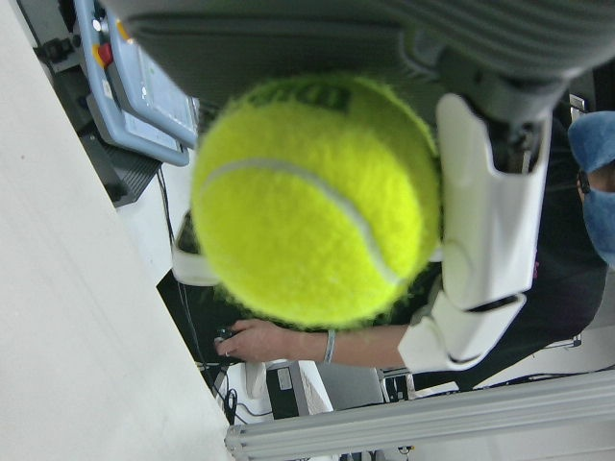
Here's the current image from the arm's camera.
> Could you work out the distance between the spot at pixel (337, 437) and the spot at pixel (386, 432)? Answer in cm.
It comes to 7.6 cm.
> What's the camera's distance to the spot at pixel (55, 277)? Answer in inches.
It's about 19.0 in away.
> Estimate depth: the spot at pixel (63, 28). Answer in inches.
23.5 in or so.
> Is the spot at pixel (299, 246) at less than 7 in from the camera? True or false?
true
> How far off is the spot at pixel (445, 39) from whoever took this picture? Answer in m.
Estimated at 0.065 m.
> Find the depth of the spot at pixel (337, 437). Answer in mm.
680 mm or so.
